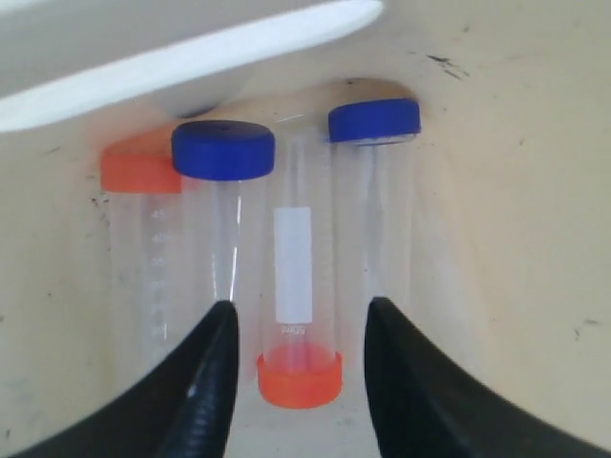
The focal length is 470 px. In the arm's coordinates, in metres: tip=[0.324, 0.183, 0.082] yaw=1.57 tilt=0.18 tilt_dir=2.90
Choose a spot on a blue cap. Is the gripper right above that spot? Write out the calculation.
Blue cap: at (211, 150)
Spot straight below the gripper: (291, 252)
Error right in the image ≈ -0.027 m
Error up in the image ≈ 0.044 m
Image right, in the arm's axes = (cos(yaw), sin(yaw)) = (cos(1.57), sin(1.57)) = (0.001, 1.000)
Image up, in the arm's axes = (-sin(yaw), cos(yaw)) = (-1.000, 0.001)
Move = error right · image right + error up · image up = -0.027 · (0.001, 1.000) + 0.044 · (-1.000, 0.001) = (-0.044, -0.027) m
Goal = tip + move = (0.324, 0.183) + (-0.044, -0.027) = (0.280, 0.156) m
Distance to move = √((-0.044)² + (-0.027)²) = 0.052 m
Lined up (within 0.02 m)? 0.052 ≥ 0.02, so no
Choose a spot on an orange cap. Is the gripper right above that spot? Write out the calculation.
Orange cap: at (312, 386)
Spot straight below the gripper: (291, 252)
Error right in the image ≈ 0.009 m
Error up in the image ≈ -0.047 m
Image right, in the arm's axes = (cos(yaw), sin(yaw)) = (cos(1.57), sin(1.57)) = (0.001, 1.000)
Image up, in the arm's axes = (-sin(yaw), cos(yaw)) = (-1.000, 0.001)
Move = error right · image right + error up · image up = 0.009 · (0.001, 1.000) + (-0.047) · (-1.000, 0.001) = (0.047, 0.009) m
Goal = tip + move = (0.324, 0.183) + (0.047, 0.009) = (0.371, 0.192) m
Distance to move = √(0.047² + 0.009²) = 0.048 m
Lined up (within 0.02 m)? 0.048 ≥ 0.02, so no
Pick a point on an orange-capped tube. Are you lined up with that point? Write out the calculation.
Orange-capped tube: at (300, 362)
Spot straight below the gripper: (291, 252)
Error right in the image ≈ 0.004 m
Error up in the image ≈ -0.041 m
Image right, in the arm's axes = (cos(yaw), sin(yaw)) = (cos(1.57), sin(1.57)) = (0.001, 1.000)
Image up, in the arm's axes = (-sin(yaw), cos(yaw)) = (-1.000, 0.001)
Move = error right · image right + error up · image up = 0.004 · (0.001, 1.000) + (-0.041) · (-1.000, 0.001) = (0.041, 0.004) m
Goal = tip + move = (0.324, 0.183) + (0.041, 0.004) = (0.365, 0.187) m
Distance to move = √(0.041² + 0.004²) = 0.041 m
Lined up (within 0.02 m)? 0.041 ≥ 0.02, so no
